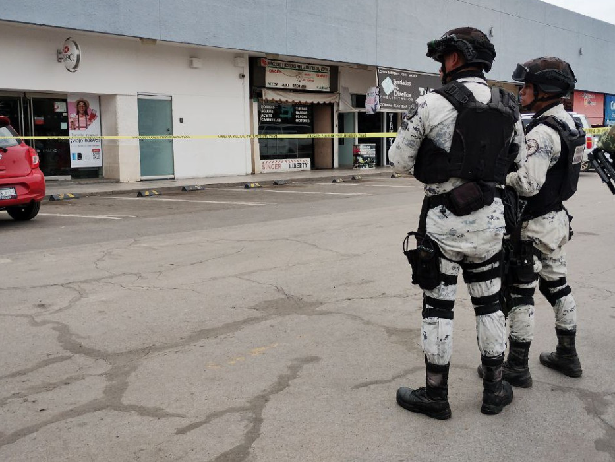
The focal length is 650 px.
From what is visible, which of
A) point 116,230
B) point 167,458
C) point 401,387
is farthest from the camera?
point 116,230

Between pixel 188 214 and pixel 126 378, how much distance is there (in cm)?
795

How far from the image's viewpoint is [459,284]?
20.6ft

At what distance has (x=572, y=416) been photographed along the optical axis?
347 centimetres

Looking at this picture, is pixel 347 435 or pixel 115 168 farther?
pixel 115 168

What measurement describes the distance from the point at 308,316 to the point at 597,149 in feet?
8.28

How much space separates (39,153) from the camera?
17.4 metres

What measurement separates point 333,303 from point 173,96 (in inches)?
602

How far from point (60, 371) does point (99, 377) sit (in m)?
0.29

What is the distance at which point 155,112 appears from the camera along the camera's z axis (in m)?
19.5

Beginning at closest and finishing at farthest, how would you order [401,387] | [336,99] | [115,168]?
[401,387], [115,168], [336,99]

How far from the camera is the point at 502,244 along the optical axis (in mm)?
3587

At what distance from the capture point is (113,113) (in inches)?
721

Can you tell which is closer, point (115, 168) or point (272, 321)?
point (272, 321)

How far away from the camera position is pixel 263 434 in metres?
3.29

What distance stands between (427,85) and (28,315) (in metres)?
23.7

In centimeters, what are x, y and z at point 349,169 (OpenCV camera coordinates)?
(163, -235, 2514)

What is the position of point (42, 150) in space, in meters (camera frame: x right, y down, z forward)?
(-6.94, -2.12, 17.56)

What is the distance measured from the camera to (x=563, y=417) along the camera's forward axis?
11.3 feet

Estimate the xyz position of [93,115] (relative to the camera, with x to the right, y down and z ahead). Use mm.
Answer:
(-5905, -3205, 18457)

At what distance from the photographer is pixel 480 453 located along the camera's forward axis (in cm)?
308

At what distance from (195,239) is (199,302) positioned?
332cm

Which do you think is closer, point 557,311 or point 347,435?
point 347,435
